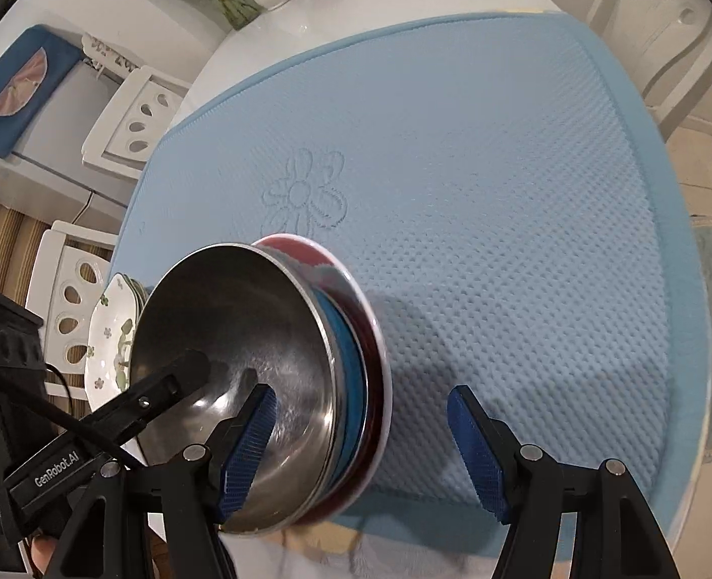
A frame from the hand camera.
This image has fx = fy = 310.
Operator: depth of the spot at pixel (195, 312)
A. 126.7 centimetres B. 62.8 centimetres C. 15.4 centimetres D. 31.1 centimetres
Robot: C
Operator: Of the spot at pixel (175, 108) and the spot at pixel (475, 149), which sits deeper in the scene?
A. the spot at pixel (475, 149) B. the spot at pixel (175, 108)
Robot: B
Operator: need distance the spot at pixel (475, 149) to the spot at pixel (96, 381)
A. 51.1 centimetres B. 12.0 centimetres C. 31.5 centimetres D. 19.5 centimetres
Robot: A
Operator: Compute the norm of the vector from the spot at pixel (240, 457) to the spot at pixel (332, 566).
A. 35.8 centimetres B. 17.1 centimetres
Robot: B
